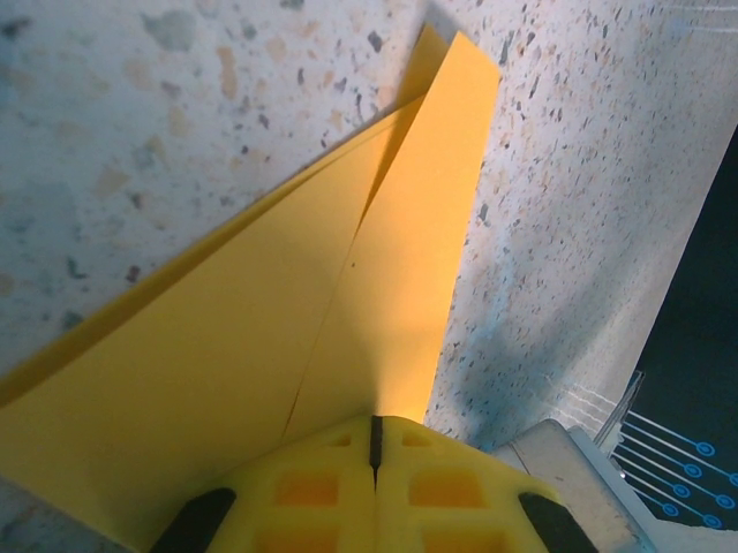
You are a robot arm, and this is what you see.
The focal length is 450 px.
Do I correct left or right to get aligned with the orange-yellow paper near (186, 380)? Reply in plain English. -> Pretty sure it's left.
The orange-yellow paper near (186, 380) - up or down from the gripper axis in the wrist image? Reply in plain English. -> It's up.
